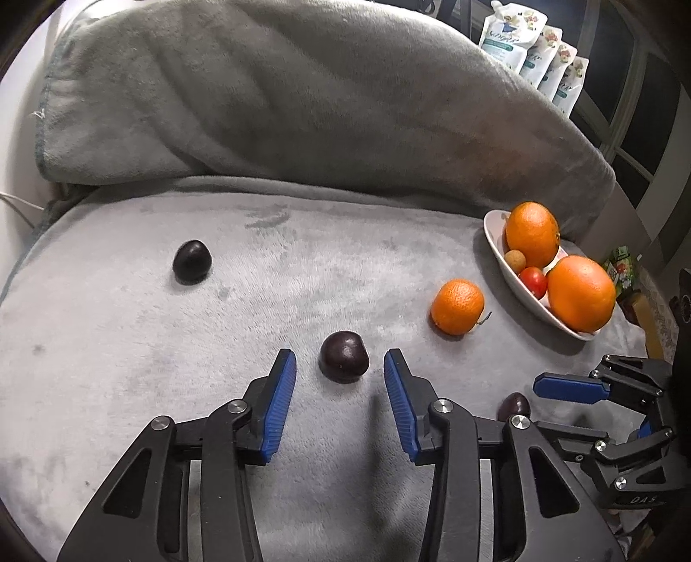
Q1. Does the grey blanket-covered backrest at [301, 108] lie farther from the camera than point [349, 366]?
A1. yes

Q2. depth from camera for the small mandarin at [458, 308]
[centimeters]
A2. 14.8 centimeters

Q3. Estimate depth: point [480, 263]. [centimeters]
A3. 22.9 centimeters

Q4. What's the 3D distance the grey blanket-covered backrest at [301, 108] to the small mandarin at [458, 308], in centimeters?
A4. 18.5 centimeters

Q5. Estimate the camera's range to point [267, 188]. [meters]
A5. 0.225 meters

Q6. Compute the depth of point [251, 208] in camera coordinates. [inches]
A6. 8.0 inches

